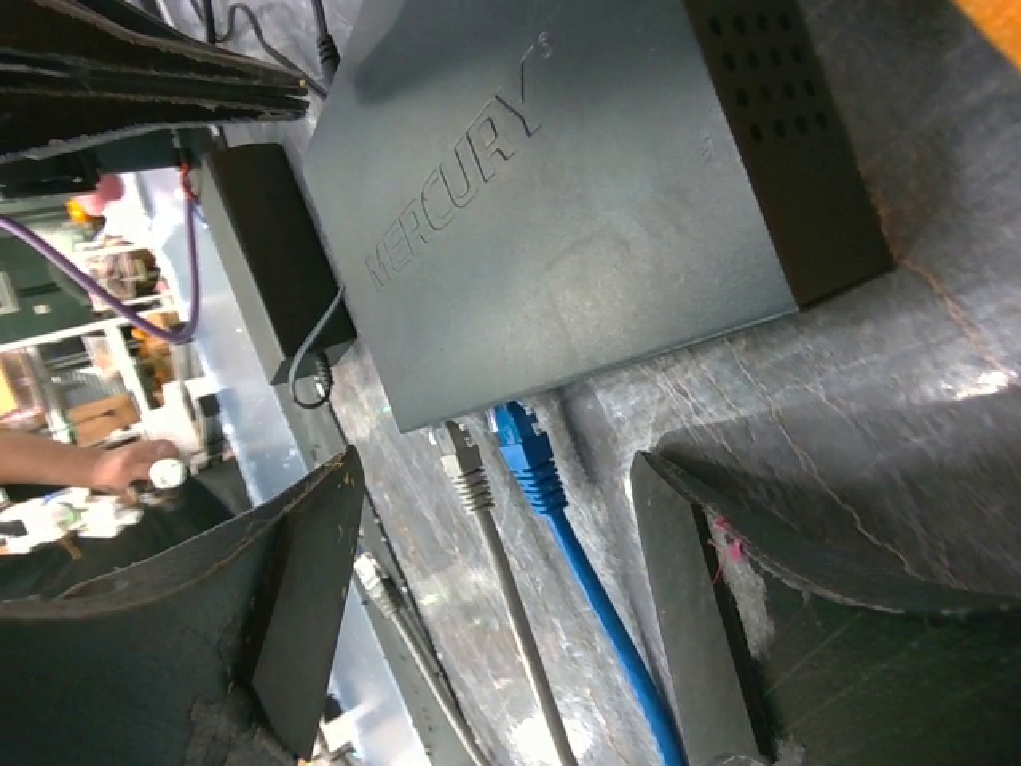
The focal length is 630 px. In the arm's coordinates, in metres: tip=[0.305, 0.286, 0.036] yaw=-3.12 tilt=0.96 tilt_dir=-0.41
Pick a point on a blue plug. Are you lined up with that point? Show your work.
Blue plug: pixel (528, 455)
Where the gripper would land if lowered straight down: (594, 426)
Error right in the image ≈ -0.007 m
Error up in the image ≈ -0.007 m
Image right, in the arm's axes = (cos(yaw), sin(yaw)) = (cos(-3.12), sin(-3.12)) = (-1.000, -0.022)
Image up, in the arm's axes = (-sin(yaw), cos(yaw)) = (0.022, -1.000)
Move = error right × image right + error up × image up = -0.007 × (-1.000, -0.022) + (-0.007) × (0.022, -1.000) = (0.007, 0.007) m
New position = tip + move = (0.305, 0.286) + (0.007, 0.007) = (0.312, 0.293) m
Length of the move = √(0.007² + 0.007²) = 0.010 m
Lined up (within 0.02 m)? 0.010 < 0.02, so yes
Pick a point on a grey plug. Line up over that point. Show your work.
Grey plug: pixel (468, 463)
Where the gripper would land if lowered straight down: (594, 426)
Error right in the image ≈ -0.044 m
Error up in the image ≈ -0.032 m
Image right, in the arm's axes = (cos(yaw), sin(yaw)) = (cos(-3.12), sin(-3.12)) = (-1.000, -0.022)
Image up, in the arm's axes = (-sin(yaw), cos(yaw)) = (0.022, -1.000)
Move = error right × image right + error up × image up = -0.044 × (-1.000, -0.022) + (-0.032) × (0.022, -1.000) = (0.043, 0.033) m
New position = tip + move = (0.305, 0.286) + (0.043, 0.033) = (0.348, 0.319) m
Length of the move = √(0.043² + 0.033²) = 0.054 m
Already lined up (within 0.02 m)? 0.054 ≥ 0.02, so no
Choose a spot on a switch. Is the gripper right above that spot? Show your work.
Switch: pixel (559, 192)
Where the gripper would land if lowered straight down: (594, 426)
Error right in the image ≈ 0.013 m, after correcting for the viewing angle (in raw pixels, the point is left of the landing spot)
Error up in the image ≈ 0.067 m
Image right, in the arm's axes = (cos(yaw), sin(yaw)) = (cos(-3.12), sin(-3.12)) = (-1.000, -0.022)
Image up, in the arm's axes = (-sin(yaw), cos(yaw)) = (0.022, -1.000)
Move = error right × image right + error up × image up = 0.013 × (-1.000, -0.022) + 0.067 × (0.022, -1.000) = (-0.012, -0.067) m
New position = tip + move = (0.305, 0.286) + (-0.012, -0.067) = (0.293, 0.219) m
Length of the move = √((-0.012)² + (-0.067)²) = 0.068 m
Lined up (within 0.02 m)? 0.068 ≥ 0.02, so no
